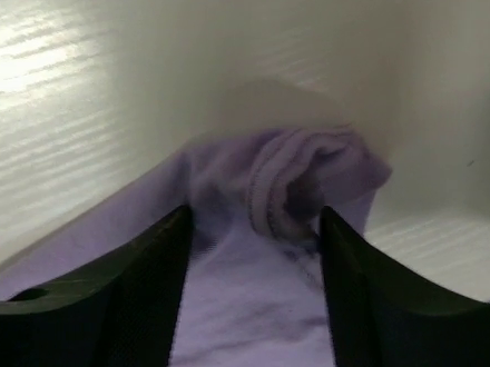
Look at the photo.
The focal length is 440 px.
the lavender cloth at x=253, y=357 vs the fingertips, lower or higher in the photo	Lower.
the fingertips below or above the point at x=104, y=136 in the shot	Below.
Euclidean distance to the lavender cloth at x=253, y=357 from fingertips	7.1 centimeters.
